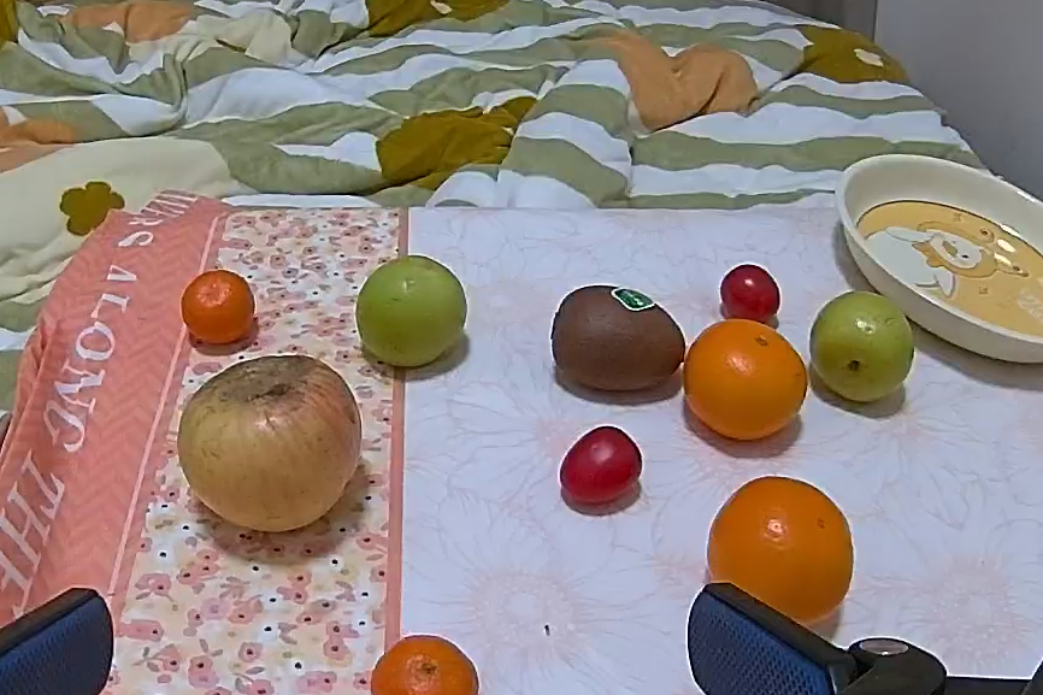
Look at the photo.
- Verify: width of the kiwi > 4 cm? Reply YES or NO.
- YES
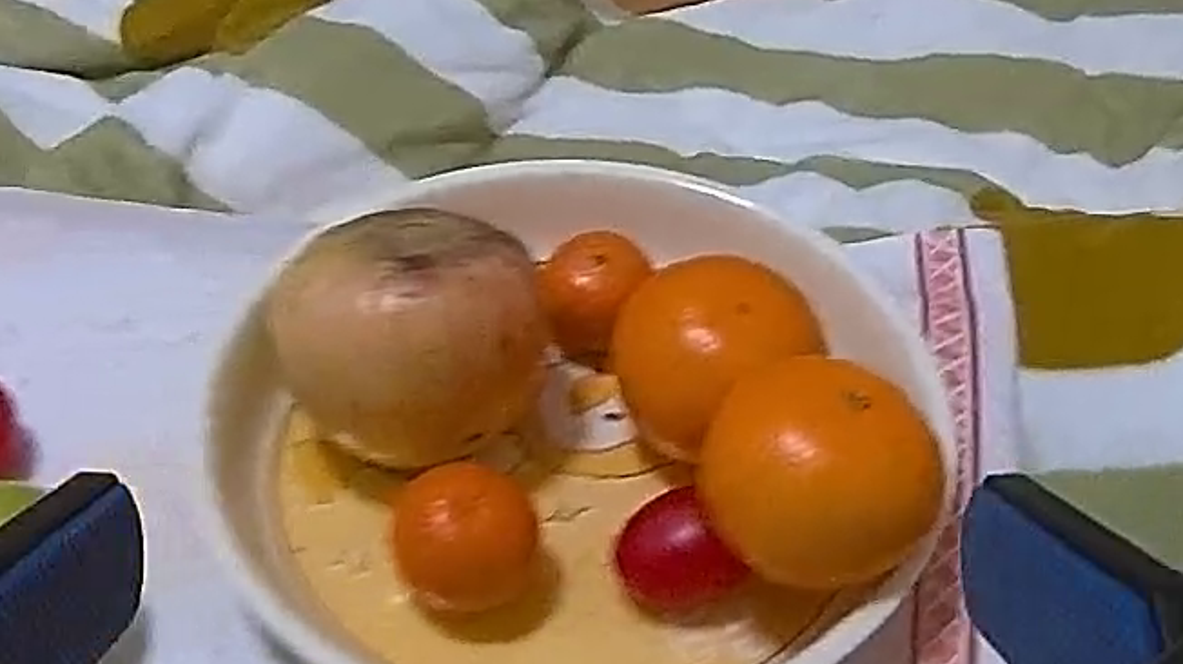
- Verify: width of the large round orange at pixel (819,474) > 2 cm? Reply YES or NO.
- YES
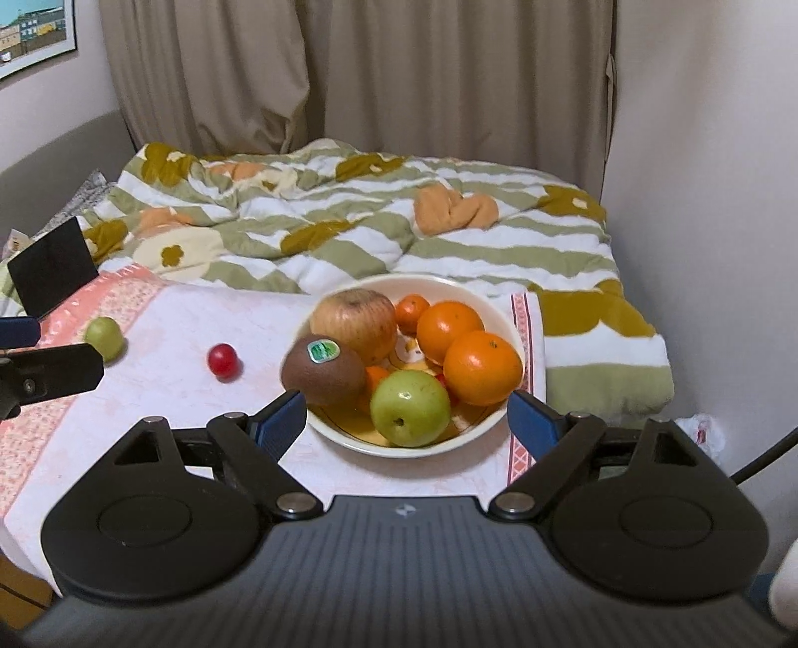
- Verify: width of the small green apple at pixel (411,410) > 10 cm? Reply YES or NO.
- NO
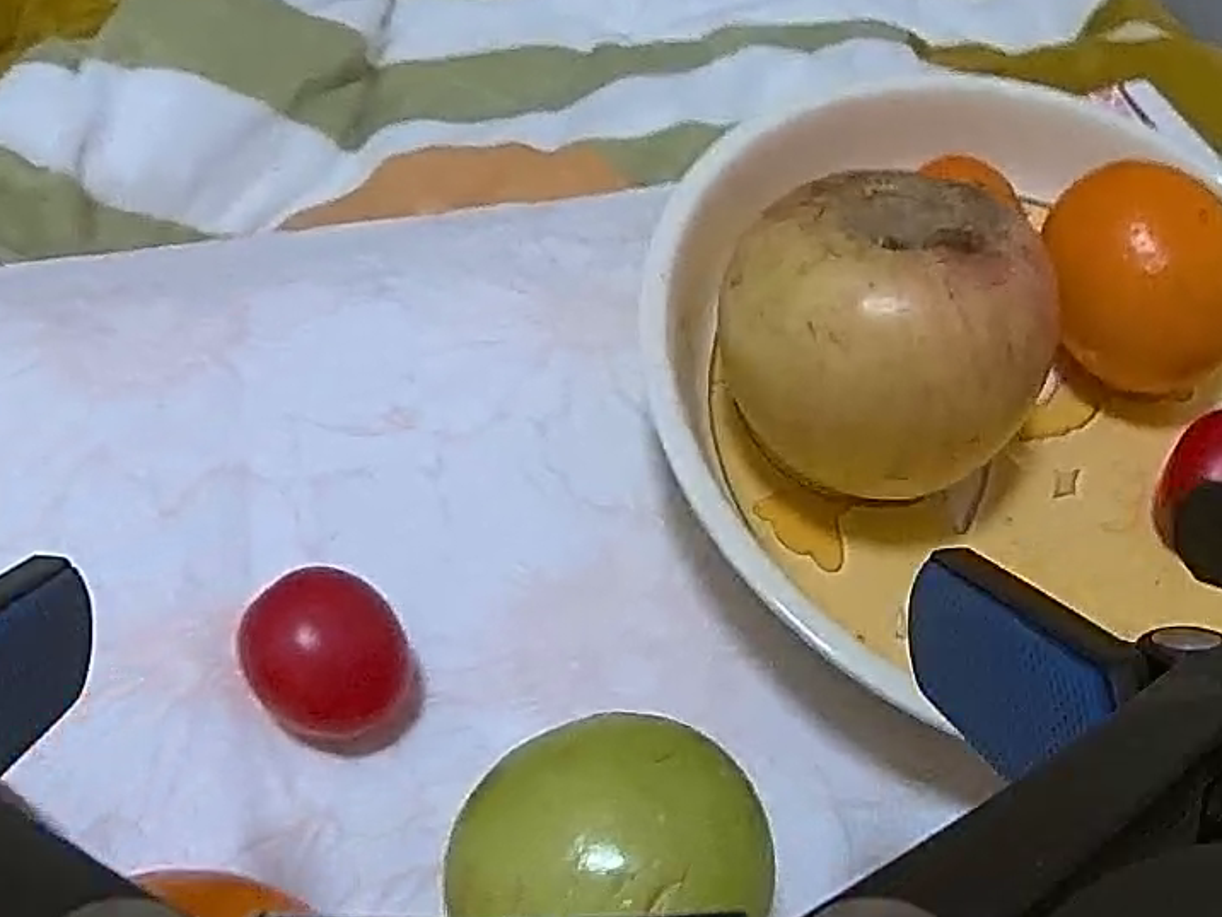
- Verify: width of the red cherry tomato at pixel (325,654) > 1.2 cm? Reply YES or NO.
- YES
